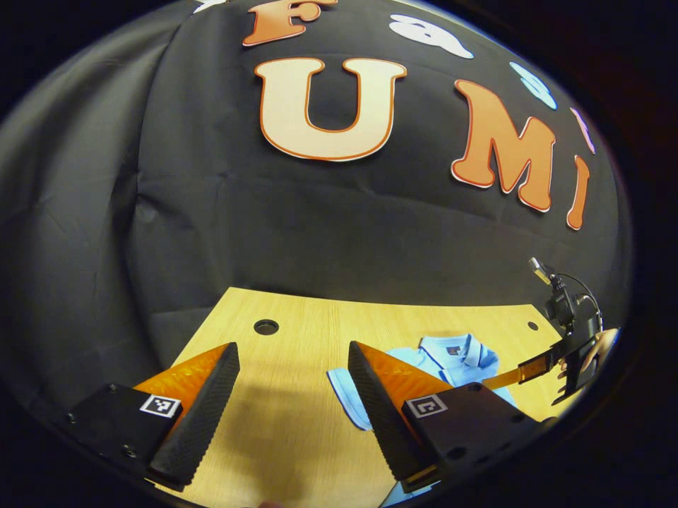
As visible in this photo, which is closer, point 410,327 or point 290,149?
point 290,149

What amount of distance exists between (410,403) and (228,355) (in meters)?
0.110

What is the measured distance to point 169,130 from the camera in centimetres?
31.8

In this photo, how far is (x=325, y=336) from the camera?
45.7cm

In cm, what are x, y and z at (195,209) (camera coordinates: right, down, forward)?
(-32.1, -12.0, 43.2)

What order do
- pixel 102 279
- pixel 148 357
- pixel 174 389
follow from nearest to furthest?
1. pixel 174 389
2. pixel 102 279
3. pixel 148 357

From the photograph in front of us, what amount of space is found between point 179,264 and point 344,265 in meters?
0.409

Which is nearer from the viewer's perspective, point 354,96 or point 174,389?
point 174,389

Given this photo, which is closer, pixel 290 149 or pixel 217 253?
pixel 290 149

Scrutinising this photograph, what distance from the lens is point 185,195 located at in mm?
402

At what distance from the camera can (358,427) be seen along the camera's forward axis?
247 millimetres

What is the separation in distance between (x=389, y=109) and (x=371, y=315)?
54.0cm

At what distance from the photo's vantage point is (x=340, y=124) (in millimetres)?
395

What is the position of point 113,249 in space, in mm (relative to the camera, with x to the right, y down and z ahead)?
(-462, -17, 293)

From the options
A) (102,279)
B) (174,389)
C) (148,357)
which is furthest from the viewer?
(148,357)

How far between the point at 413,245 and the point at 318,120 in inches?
14.90

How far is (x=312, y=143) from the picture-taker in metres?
0.416

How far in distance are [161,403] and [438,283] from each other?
629 mm

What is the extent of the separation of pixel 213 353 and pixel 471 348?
543 millimetres

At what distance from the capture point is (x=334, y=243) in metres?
0.522

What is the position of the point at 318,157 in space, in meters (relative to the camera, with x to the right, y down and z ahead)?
(-0.034, -0.227, 0.430)

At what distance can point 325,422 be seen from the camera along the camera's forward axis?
25.0 centimetres

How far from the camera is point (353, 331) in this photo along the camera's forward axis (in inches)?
19.01
